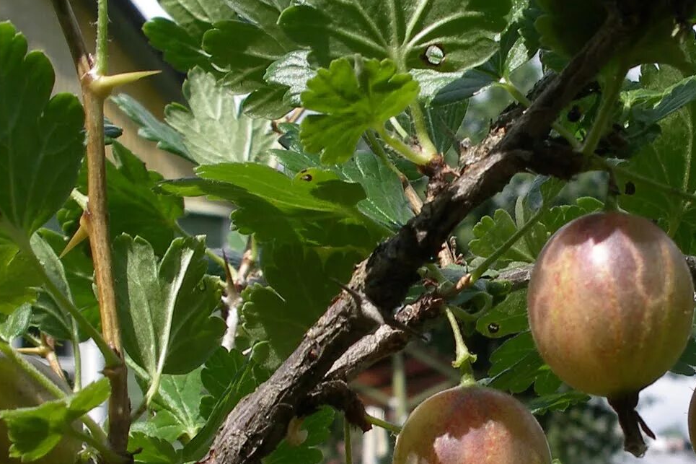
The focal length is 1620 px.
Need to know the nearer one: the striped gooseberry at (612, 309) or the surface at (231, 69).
striped gooseberry at (612, 309)
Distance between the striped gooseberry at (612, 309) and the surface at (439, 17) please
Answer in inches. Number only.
1.9
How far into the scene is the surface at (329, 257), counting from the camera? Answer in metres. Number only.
0.208
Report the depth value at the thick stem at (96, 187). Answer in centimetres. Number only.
18.9
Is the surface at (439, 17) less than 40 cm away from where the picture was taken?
yes
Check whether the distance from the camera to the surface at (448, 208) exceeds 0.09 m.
yes
